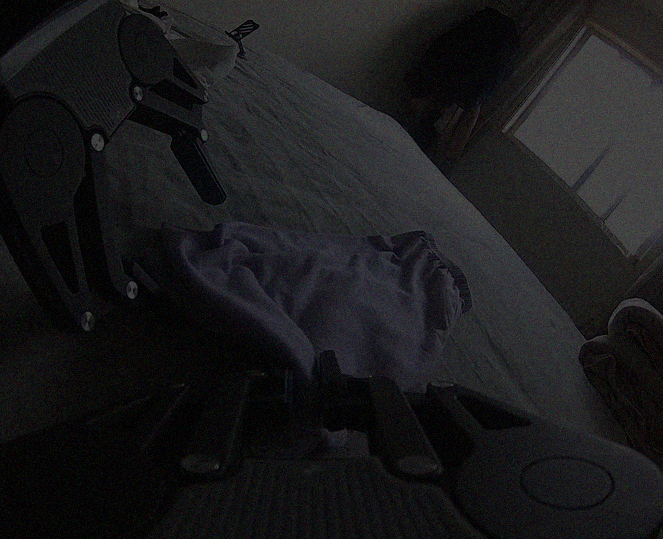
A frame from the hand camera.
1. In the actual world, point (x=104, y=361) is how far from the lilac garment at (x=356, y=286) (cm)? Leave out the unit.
18.4
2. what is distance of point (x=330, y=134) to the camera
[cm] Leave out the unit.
71.5
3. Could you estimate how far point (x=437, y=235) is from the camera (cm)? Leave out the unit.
65.3
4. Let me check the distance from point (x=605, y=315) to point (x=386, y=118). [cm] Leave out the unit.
170.1
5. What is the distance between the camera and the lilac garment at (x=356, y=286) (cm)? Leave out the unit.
27.3
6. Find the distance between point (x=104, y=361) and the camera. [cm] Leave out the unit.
13.0
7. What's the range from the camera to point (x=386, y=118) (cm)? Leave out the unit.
170.9
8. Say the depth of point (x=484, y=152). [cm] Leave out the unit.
245.8
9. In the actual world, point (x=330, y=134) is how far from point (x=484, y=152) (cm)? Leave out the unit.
215.4
